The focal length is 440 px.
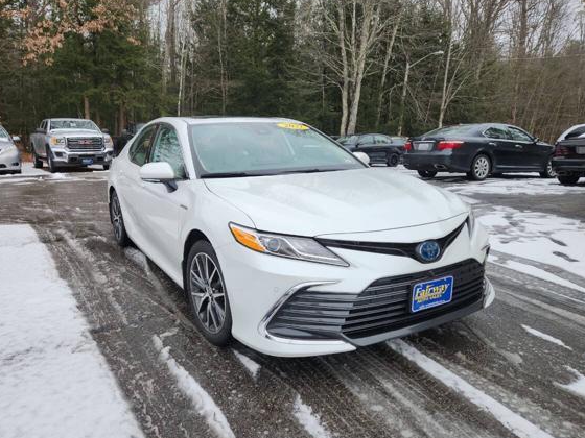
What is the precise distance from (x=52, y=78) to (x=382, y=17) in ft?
66.7

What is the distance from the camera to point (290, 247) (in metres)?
2.27

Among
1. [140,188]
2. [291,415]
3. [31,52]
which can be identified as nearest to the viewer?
[291,415]

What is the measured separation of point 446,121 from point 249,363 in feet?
116

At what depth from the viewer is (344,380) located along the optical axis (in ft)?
7.97

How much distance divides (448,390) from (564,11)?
1632 inches

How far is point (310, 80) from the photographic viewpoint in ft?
102

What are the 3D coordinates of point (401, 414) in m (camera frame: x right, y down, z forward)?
(0.54, 0.96, 2.14)

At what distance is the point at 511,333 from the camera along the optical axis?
118 inches

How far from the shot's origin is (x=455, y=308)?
256cm

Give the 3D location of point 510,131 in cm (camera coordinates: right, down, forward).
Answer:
(600, -240, 1201)

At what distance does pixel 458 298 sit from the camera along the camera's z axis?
2.55 meters

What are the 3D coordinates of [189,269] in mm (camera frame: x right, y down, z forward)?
(-698, 344, 2960)

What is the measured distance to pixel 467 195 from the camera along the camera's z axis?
897 cm

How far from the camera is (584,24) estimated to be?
115 ft

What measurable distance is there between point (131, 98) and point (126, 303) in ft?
79.3

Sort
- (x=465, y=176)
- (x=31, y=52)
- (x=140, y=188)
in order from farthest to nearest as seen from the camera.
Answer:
1. (x=31, y=52)
2. (x=465, y=176)
3. (x=140, y=188)

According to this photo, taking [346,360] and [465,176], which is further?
[465,176]

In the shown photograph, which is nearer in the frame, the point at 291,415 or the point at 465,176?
the point at 291,415

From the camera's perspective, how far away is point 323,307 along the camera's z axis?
222 cm

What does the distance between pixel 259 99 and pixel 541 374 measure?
93.8 feet

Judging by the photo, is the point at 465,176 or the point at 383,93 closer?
the point at 465,176

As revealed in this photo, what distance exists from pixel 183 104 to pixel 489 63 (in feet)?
77.6
